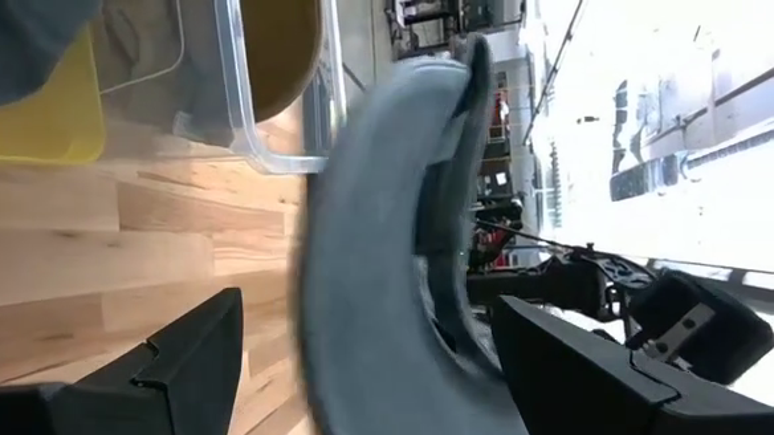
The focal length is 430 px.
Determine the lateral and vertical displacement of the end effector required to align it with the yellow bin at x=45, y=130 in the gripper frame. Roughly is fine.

Go 18 centimeters to the left and 3 centimeters up.

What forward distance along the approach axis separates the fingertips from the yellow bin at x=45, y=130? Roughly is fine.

I'd say 15 centimeters.

